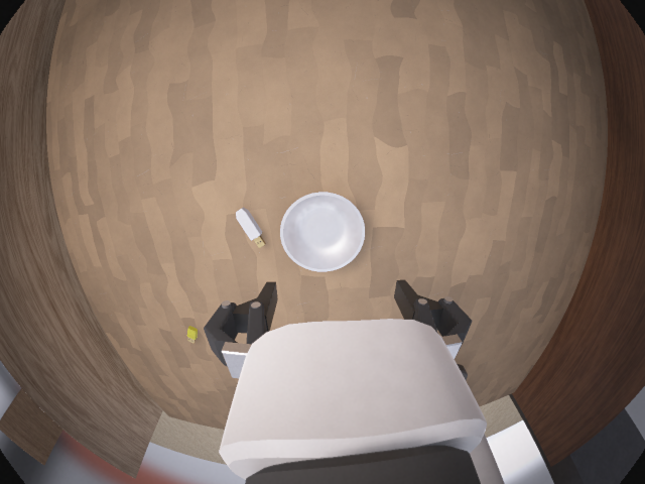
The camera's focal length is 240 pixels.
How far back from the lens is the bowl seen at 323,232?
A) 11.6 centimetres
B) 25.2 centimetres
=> B)
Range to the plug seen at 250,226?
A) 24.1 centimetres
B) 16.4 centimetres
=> A)
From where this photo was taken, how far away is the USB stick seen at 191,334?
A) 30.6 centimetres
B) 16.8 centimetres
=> A)
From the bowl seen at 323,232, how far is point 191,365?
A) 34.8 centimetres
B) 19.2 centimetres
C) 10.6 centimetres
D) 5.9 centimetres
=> A)
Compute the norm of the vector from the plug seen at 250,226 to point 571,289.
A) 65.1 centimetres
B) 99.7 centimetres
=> A)
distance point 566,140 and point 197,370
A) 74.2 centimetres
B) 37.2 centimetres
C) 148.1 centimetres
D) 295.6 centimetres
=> A)
